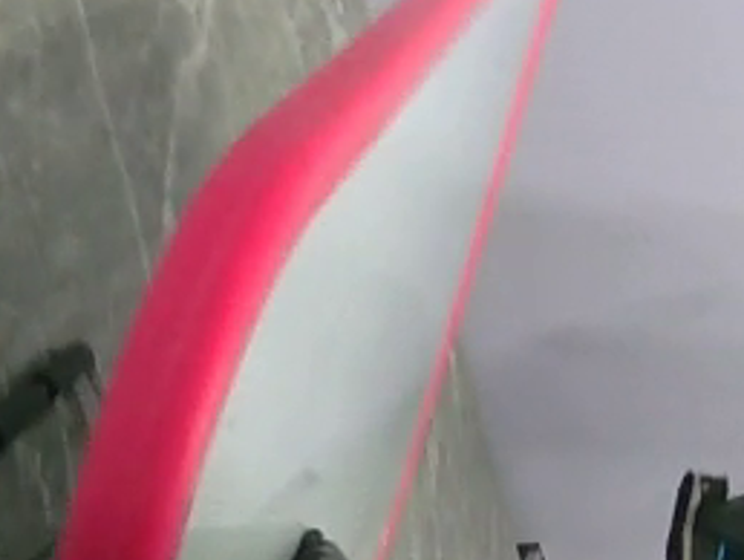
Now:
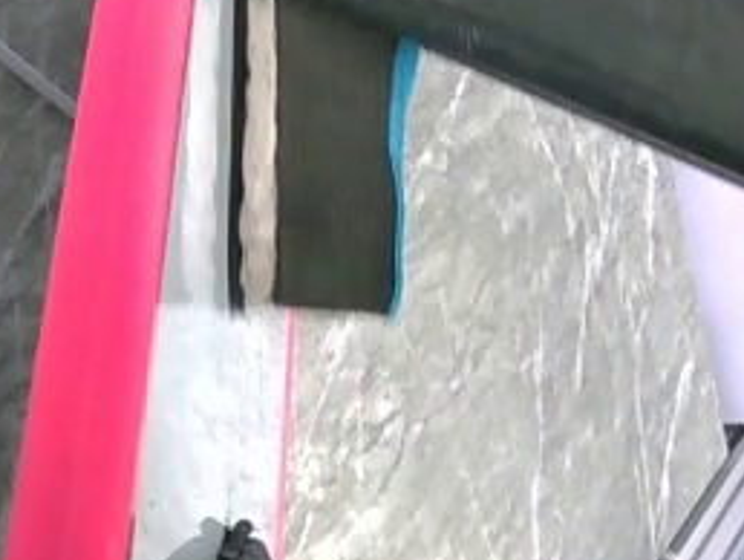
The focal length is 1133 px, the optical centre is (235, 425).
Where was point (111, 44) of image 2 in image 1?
moved
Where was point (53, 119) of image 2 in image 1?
hidden
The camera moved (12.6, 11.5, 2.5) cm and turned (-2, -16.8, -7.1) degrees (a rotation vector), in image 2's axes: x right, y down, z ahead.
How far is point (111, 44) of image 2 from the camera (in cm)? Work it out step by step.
In image 1: it moved, so can't triangulate
Estimated depth ≈ 7.2 cm
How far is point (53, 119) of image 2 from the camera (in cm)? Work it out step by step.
In image 1: hidden, so can't triangulate
Estimated depth ≈ 34.7 cm
